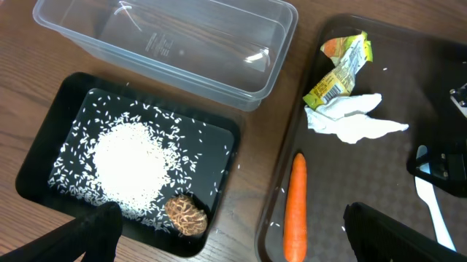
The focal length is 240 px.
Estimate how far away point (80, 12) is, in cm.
38.1
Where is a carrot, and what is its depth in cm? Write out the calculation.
Pixel: (295, 207)
Endpoints: (286, 207), (306, 207)
Size in pixels = 306 - 286 = 20 px
True size ≈ 2.6 cm
Depth = focal length · true size / size in pixels = 240 · 2.6 / 20 = 31.2 cm
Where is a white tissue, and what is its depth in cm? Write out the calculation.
Pixel: (339, 118)
Endpoints: (351, 96), (361, 137)
Size in pixels = √((361 - 351)² + (137 - 96)²) = 42 px
True size ≈ 5.8 cm
Depth = focal length · true size / size in pixels = 240 · 5.8 / 42 = 33.1 cm
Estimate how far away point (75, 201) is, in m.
0.341
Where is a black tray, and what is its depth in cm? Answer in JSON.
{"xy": [357, 172], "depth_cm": 33.8}
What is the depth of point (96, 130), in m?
0.361
